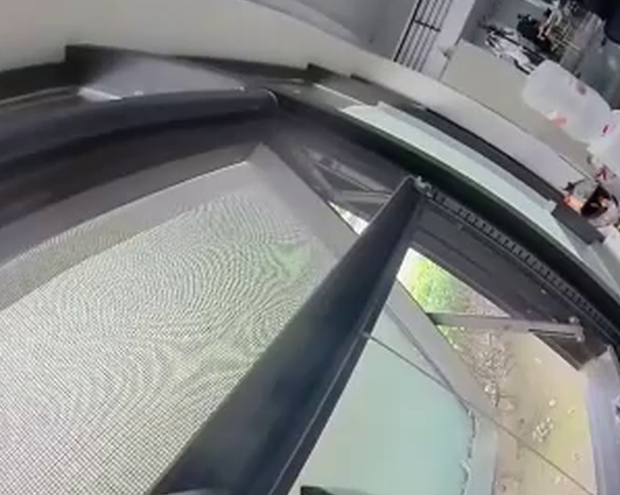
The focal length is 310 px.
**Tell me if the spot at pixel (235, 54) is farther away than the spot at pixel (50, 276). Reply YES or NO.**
YES

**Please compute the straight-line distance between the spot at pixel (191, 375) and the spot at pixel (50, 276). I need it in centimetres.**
It's about 18.7 cm.

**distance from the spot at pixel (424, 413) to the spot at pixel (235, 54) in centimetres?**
That's roughly 173.2 cm.

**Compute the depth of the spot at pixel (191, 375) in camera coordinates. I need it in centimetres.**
29.5 cm or so.

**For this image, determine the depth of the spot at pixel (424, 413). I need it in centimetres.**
Around 50.3 cm.

